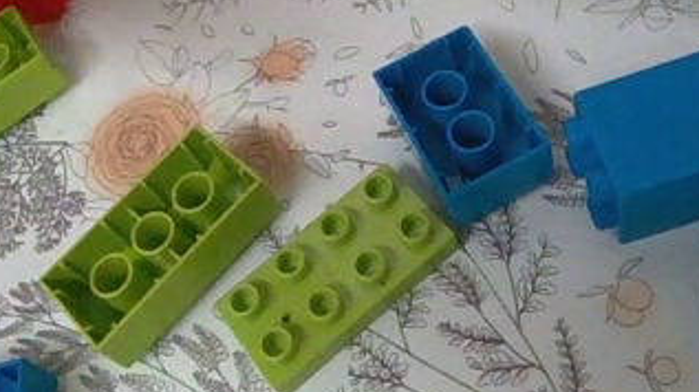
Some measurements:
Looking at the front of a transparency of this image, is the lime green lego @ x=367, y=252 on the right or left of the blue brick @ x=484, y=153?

left

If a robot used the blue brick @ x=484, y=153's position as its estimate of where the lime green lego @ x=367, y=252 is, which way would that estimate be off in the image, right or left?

right

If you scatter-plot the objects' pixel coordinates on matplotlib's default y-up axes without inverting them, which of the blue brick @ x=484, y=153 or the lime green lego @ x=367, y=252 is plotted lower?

the blue brick

